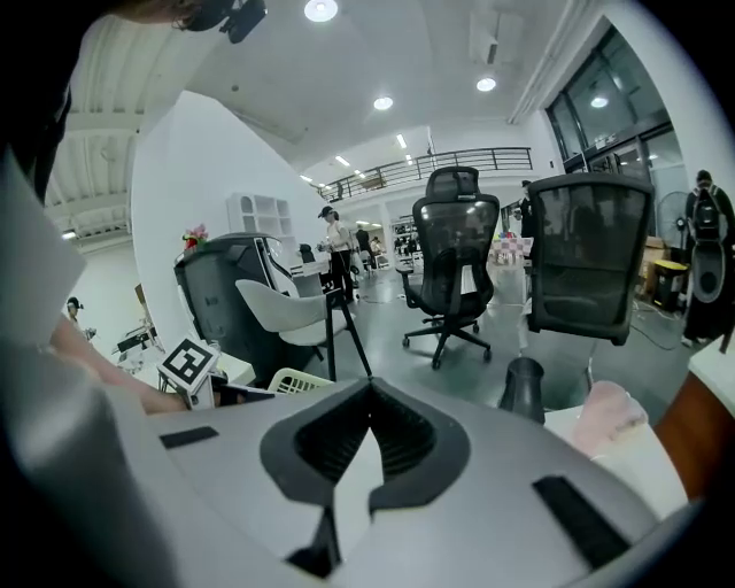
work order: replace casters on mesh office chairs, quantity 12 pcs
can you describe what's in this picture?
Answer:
it's a wide fisheye view from a gripper in a big white indoor workspace, with office chairs, a few people in the background and an upper level with a railing.
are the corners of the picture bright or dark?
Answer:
the corners are dark, with the view fading to black around the edges.
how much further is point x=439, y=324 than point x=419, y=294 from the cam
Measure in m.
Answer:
About 0.34 metres.
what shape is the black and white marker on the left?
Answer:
it's a square pattern on the face of a small block.
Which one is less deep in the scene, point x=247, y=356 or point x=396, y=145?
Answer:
Point x=247, y=356.
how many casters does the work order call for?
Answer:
the work order calls for 12 pcs.
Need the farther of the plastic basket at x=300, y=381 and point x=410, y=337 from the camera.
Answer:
Point x=410, y=337.
